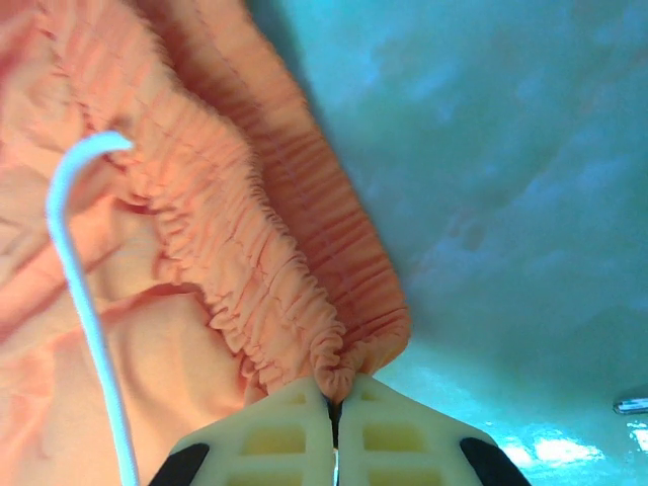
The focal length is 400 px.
[request] Judging from the image, how far is the spot at pixel <351, 89> from the spot at pixel <464, 367>? Report lengths in inches.
[reply] 3.1 in
[request] hey which is further back, the spot at pixel <325, 339> or the spot at pixel <85, 334>
[reply] The spot at pixel <85, 334>
[request] Estimate the extra distance from the camera to the spot at pixel <351, 89> compared with the spot at pixel <240, 416>. Report lengths in inches.
[reply] 1.3 in
[request] the depth at the spot at pixel <464, 367>? Report lengths in inches.
[reply] 4.0 in
[request] distance from camera to the spot at pixel <404, 200>? Report lengths in inches.
[reply] 4.1 in
[request] I want to know how far the spot at pixel <372, 109> is from the camera. Report lengths in inches.
[reply] 4.1 in
[request] What's the length of the vector from the spot at pixel <372, 109> to the spot at pixel <85, 334>? Report lengths in inches.
[reply] 5.5 in
